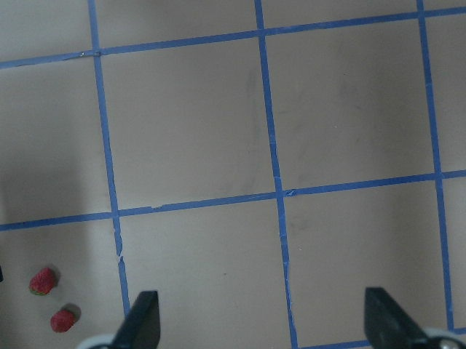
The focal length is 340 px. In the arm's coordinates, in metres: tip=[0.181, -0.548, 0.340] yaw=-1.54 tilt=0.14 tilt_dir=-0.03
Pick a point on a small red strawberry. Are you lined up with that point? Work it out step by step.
Small red strawberry: at (42, 283)
Going straight down, the gripper lands at: (243, 222)
Offset right in the picture ≈ -0.287 m
Offset up in the picture ≈ -0.077 m
Picture right, in the arm's axes = (cos(yaw), sin(yaw)) = (cos(-1.54), sin(-1.54)) = (0.031, -1.000)
Picture up, in the arm's axes = (-sin(yaw), cos(yaw)) = (1.000, 0.031)
Move = offset right · picture right + offset up · picture up = -0.287 · (0.031, -1.000) + (-0.077) · (1.000, 0.031) = (-0.086, 0.285) m
New position = tip + move = (0.181, -0.548) + (-0.086, 0.285) = (0.095, -0.263) m
Distance to move = √((-0.086)² + 0.285²) = 0.298 m
Lined up (within 0.02 m)? 0.298 ≥ 0.02, so no
